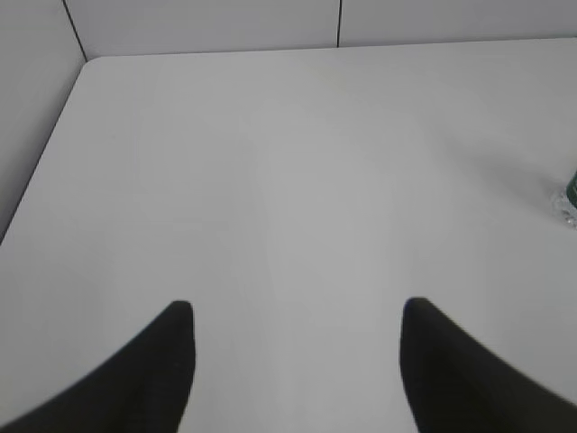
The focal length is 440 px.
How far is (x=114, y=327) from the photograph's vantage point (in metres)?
0.38

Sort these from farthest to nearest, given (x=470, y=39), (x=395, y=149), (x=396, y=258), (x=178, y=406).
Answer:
(x=470, y=39) → (x=395, y=149) → (x=396, y=258) → (x=178, y=406)

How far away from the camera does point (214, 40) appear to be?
0.68 metres

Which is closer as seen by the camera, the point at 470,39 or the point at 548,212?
the point at 548,212

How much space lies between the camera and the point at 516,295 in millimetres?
406

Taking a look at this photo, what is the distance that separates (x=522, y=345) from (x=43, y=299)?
16.40 inches

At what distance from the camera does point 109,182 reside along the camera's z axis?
50.3cm

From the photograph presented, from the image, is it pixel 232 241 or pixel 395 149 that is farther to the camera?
pixel 395 149

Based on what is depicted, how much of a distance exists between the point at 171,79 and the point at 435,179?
394mm

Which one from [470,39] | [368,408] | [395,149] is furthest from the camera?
[470,39]

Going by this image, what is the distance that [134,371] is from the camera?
0.09 metres

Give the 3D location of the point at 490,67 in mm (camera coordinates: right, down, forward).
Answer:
(305, -203, 674)

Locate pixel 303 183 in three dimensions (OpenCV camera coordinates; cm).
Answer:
(1.7, -2.1, 50.4)

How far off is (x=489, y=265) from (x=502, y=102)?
0.29 m

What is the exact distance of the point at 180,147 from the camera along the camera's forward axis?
1.792ft

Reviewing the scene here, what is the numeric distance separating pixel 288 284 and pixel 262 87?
0.33 metres

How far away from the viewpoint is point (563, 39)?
0.73 meters

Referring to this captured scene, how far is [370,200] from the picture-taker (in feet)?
1.60

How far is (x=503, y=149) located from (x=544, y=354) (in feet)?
0.87

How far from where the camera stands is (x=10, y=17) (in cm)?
49.9

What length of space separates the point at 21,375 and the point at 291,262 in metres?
0.24

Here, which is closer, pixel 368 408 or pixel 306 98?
pixel 368 408

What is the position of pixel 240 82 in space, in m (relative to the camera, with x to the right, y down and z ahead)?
(-0.070, -0.173, 0.643)
